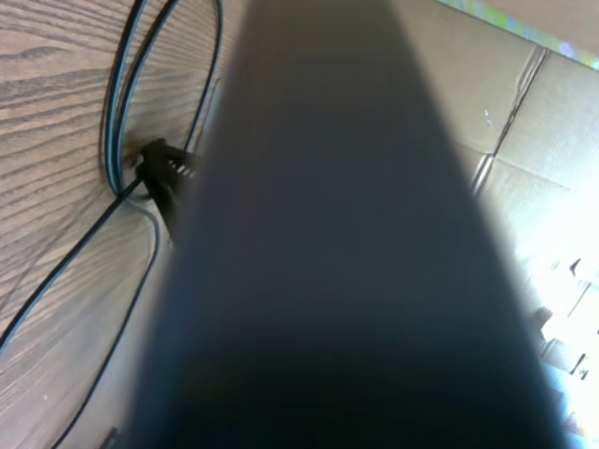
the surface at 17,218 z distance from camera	9.0in.
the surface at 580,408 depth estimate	40.1in.
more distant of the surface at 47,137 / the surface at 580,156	The surface at 580,156.
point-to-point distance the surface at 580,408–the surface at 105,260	44.3in.
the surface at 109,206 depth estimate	13.0in.
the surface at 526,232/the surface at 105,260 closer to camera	The surface at 105,260.
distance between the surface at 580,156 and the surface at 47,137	37.0in.
